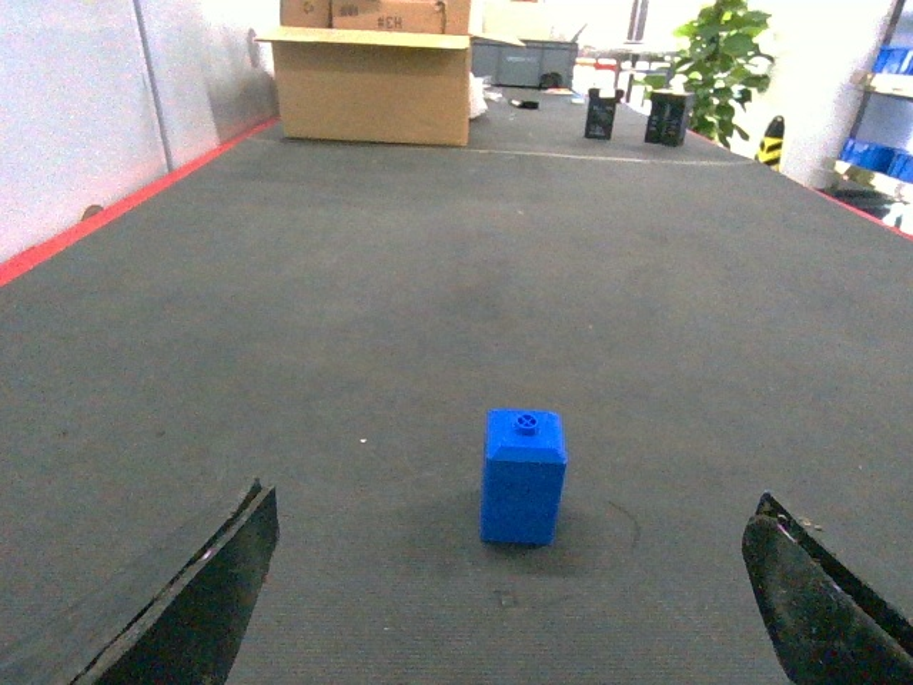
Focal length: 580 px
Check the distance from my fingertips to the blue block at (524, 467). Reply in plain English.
The gap from the gripper tips to the blue block at (524, 467) is around 221 millimetres.
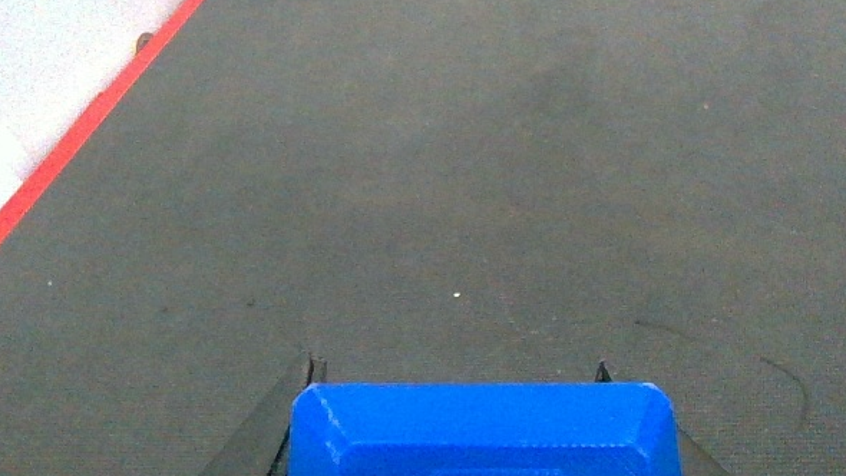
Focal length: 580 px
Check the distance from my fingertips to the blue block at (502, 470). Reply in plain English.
The gap from the gripper tips to the blue block at (502, 470) is around 38 millimetres.
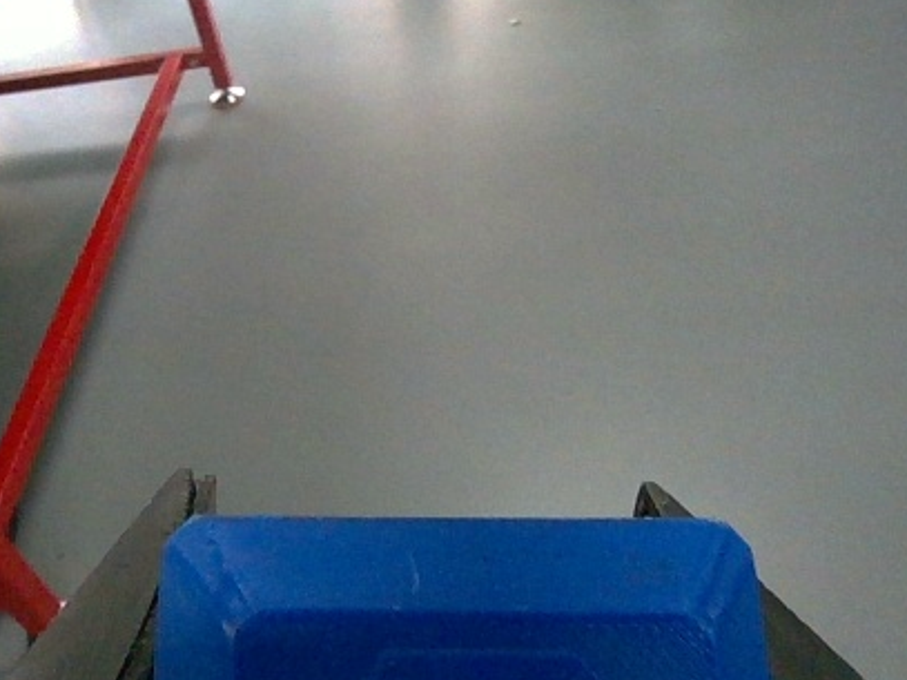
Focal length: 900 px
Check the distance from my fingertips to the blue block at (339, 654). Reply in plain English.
The gap from the gripper tips to the blue block at (339, 654) is around 41 millimetres.
